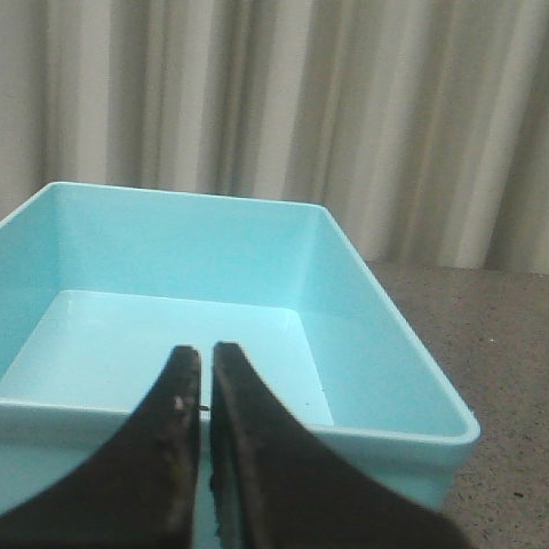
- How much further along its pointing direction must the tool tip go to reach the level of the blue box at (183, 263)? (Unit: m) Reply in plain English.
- Along the tool axis, the blue box at (183, 263) sits beyond the tool tip by 0.371 metres.
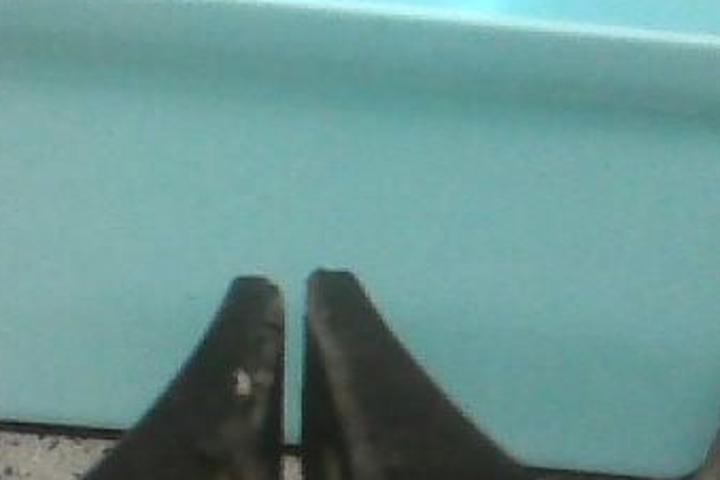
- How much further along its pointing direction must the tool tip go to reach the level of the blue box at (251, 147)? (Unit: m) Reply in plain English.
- Along the tool axis, the blue box at (251, 147) sits beyond the tool tip by 0.077 metres.
